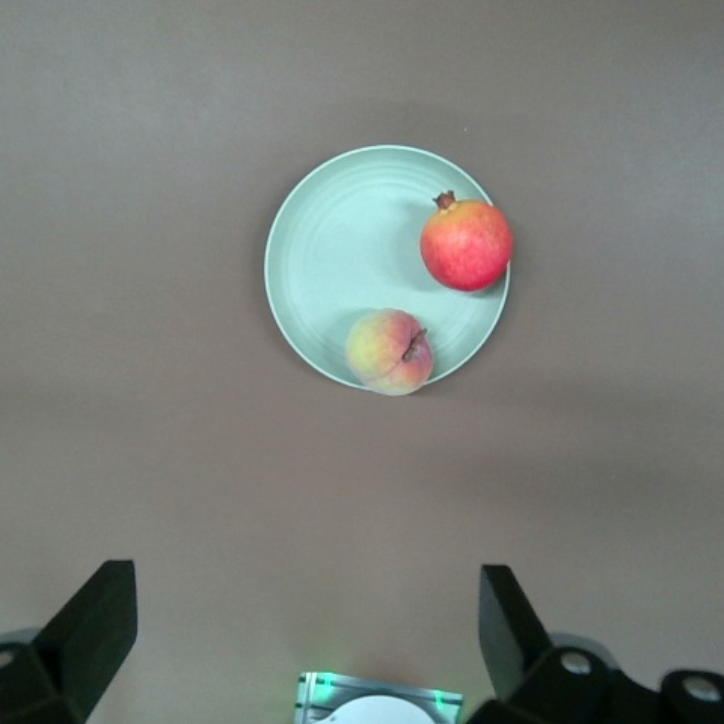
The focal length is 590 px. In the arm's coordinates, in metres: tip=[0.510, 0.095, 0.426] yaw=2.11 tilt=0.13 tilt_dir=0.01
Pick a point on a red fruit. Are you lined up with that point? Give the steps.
Red fruit: pixel (466, 237)
Spot straight below the gripper: (361, 340)
Offset right in the picture ≈ 0.086 m
Offset up in the picture ≈ 0.087 m
Picture right, in the arm's axes = (cos(yaw), sin(yaw)) = (cos(2.11), sin(2.11)) = (-0.513, 0.858)
Picture up, in the arm's axes = (-sin(yaw), cos(yaw)) = (-0.858, -0.513)
Move = offset right * picture right + offset up * picture up = 0.086 * (-0.513, 0.858) + 0.087 * (-0.858, -0.513) = (-0.119, 0.029) m
New position = tip + move = (0.510, 0.095) + (-0.119, 0.029) = (0.391, 0.124) m
Length of the move = sqrt((-0.119)^2 + 0.029^2) = 0.122 m
Lined up (within 0.02 m)? 0.122 >= 0.02, so no
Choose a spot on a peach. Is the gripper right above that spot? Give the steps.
Peach: pixel (386, 347)
Spot straight below the gripper: (361, 340)
Offset right in the picture ≈ 0.022 m
Offset up in the picture ≈ -0.005 m
Picture right, in the arm's axes = (cos(yaw), sin(yaw)) = (cos(2.11), sin(2.11)) = (-0.513, 0.858)
Picture up, in the arm's axes = (-sin(yaw), cos(yaw)) = (-0.858, -0.513)
Move = offset right * picture right + offset up * picture up = 0.022 * (-0.513, 0.858) + (-0.005) * (-0.858, -0.513) = (-0.007, 0.021) m
New position = tip + move = (0.510, 0.095) + (-0.007, 0.021) = (0.503, 0.116) m
Length of the move = sqrt((-0.007)^2 + 0.021^2) = 0.022 m
Lined up (within 0.02 m)? 0.022 >= 0.02, so no
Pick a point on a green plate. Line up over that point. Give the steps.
Green plate: pixel (343, 260)
Spot straight below the gripper: (361, 340)
Offset right in the picture ≈ -0.020 m
Offset up in the picture ≈ 0.066 m
Picture right, in the arm's axes = (cos(yaw), sin(yaw)) = (cos(2.11), sin(2.11)) = (-0.513, 0.858)
Picture up, in the arm's axes = (-sin(yaw), cos(yaw)) = (-0.858, -0.513)
Move = offset right * picture right + offset up * picture up = -0.020 * (-0.513, 0.858) + 0.066 * (-0.858, -0.513) = (-0.046, -0.051) m
New position = tip + move = (0.510, 0.095) + (-0.046, -0.051) = (0.464, 0.044) m
Length of the move = sqrt((-0.046)^2 + (-0.051)^2) = 0.069 m
Lined up before the move (within 0.02 m)? 0.069 >= 0.02, so no
